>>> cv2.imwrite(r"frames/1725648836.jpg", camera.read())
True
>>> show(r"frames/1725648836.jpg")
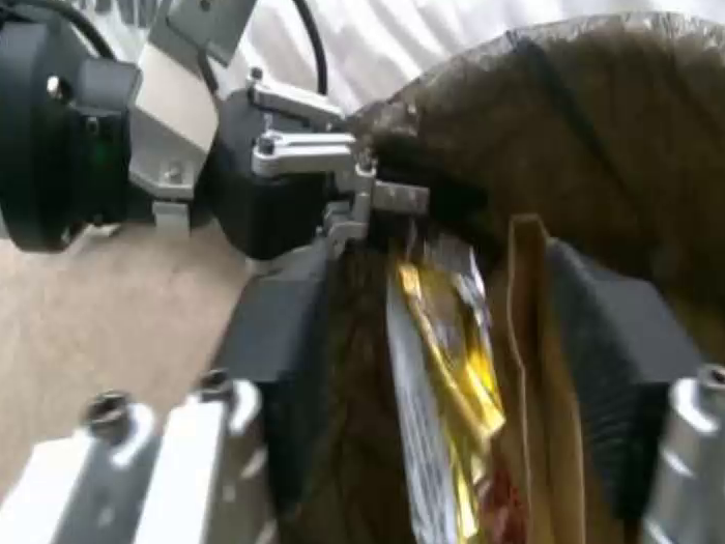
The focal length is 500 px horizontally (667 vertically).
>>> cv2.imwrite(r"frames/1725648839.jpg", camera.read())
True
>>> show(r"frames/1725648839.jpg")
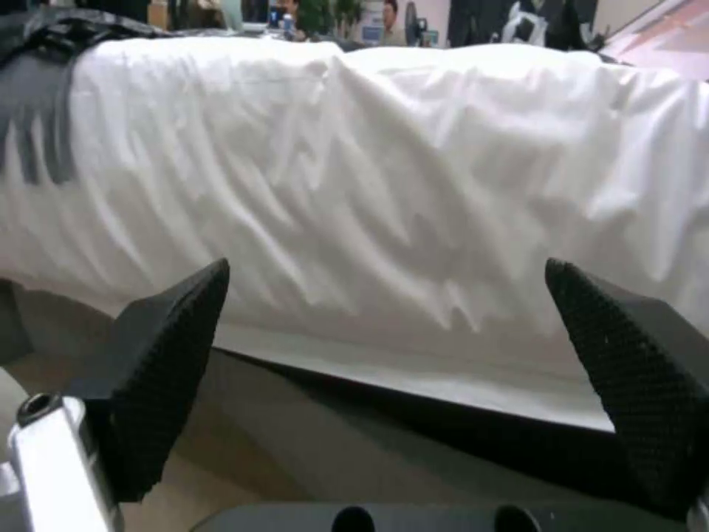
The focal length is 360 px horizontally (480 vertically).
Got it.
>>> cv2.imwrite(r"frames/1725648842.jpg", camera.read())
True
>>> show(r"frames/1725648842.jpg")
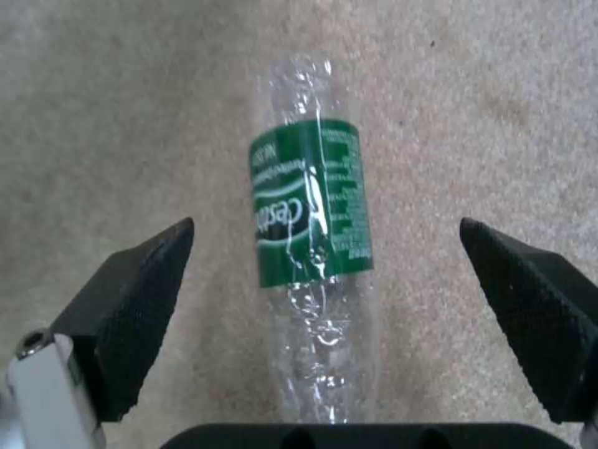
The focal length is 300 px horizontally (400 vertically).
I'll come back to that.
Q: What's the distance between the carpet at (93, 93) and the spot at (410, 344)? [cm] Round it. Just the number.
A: 26
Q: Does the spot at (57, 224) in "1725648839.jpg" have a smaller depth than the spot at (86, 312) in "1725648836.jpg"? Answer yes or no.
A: Yes
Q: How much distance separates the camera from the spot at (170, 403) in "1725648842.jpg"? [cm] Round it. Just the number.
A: 20
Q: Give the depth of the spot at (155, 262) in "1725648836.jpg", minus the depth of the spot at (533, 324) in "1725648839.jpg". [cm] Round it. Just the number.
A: 84
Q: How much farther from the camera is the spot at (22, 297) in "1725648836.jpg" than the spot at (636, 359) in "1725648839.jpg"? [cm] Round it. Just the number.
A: 110
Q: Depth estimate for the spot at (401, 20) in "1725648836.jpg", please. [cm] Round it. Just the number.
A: 53
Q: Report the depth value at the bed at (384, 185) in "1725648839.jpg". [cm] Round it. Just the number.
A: 36
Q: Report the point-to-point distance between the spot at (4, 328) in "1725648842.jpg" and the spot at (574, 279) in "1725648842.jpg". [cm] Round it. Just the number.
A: 31
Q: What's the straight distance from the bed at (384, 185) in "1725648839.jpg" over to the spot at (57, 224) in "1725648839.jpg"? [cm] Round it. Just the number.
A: 53
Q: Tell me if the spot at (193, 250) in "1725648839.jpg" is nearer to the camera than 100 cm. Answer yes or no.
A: Yes
